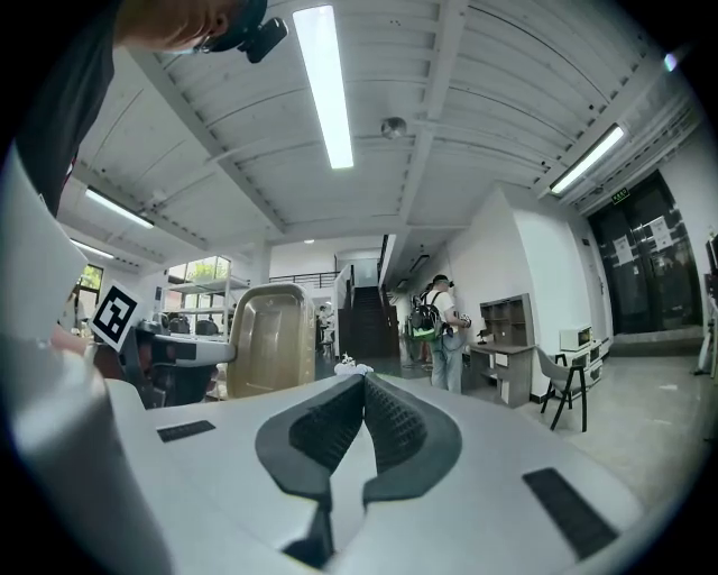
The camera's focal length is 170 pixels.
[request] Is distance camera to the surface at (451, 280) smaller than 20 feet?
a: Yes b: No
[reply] a: Yes
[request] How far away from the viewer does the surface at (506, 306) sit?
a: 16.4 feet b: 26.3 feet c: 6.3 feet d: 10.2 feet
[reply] c: 6.3 feet
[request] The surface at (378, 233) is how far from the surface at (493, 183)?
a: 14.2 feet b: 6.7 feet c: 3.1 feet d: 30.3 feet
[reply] b: 6.7 feet
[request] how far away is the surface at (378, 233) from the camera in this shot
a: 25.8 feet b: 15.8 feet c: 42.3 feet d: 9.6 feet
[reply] d: 9.6 feet
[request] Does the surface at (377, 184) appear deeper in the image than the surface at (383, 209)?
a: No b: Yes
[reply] a: No
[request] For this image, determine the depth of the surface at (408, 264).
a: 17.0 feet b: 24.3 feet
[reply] a: 17.0 feet
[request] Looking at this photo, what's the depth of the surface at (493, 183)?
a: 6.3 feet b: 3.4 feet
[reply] a: 6.3 feet
